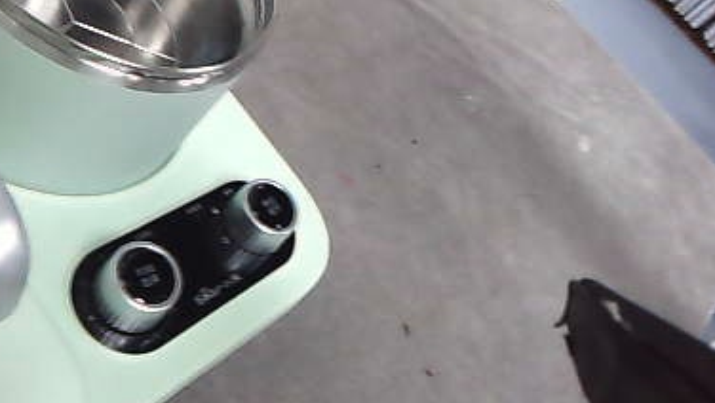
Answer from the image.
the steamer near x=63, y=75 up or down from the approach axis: Down.
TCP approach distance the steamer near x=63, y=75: 8.0 inches.
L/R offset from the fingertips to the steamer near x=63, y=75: 2.9 inches left.
